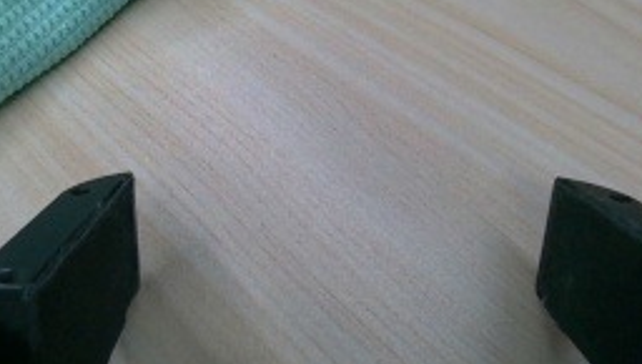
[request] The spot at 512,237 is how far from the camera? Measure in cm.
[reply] About 11.2 cm
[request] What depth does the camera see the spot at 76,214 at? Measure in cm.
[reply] About 7.1 cm
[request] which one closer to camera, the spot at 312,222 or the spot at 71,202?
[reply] The spot at 71,202
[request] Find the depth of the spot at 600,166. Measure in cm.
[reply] About 12.1 cm
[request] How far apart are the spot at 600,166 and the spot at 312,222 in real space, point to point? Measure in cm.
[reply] About 6.4 cm
